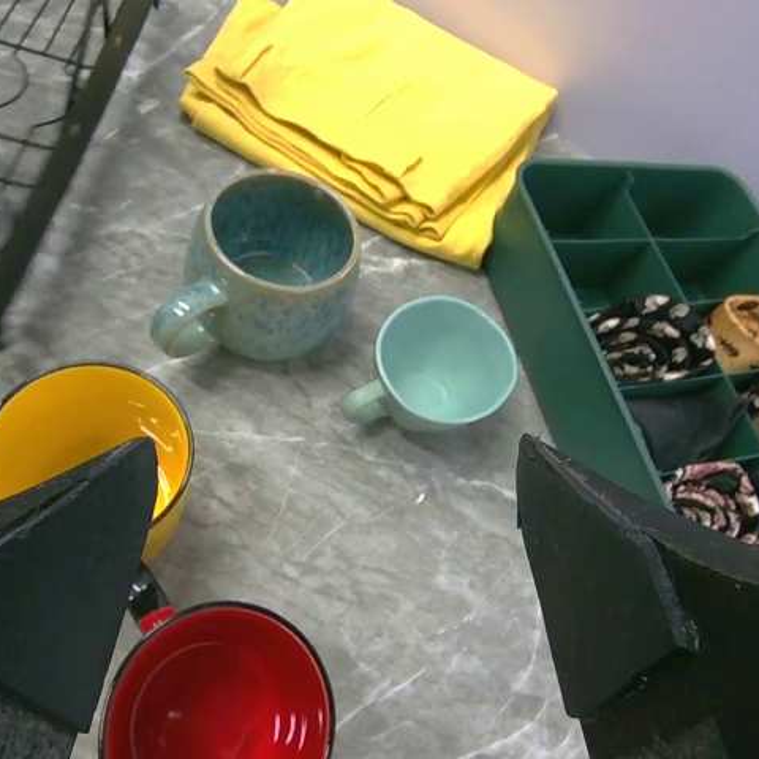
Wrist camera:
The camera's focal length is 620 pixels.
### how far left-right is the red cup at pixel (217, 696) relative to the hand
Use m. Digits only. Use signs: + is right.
-0.063

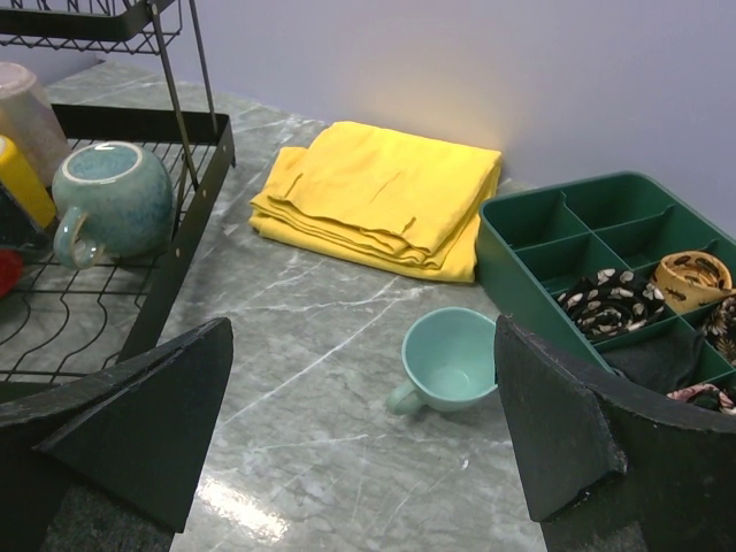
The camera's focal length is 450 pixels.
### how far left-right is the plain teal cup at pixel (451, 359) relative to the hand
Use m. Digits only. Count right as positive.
0.073

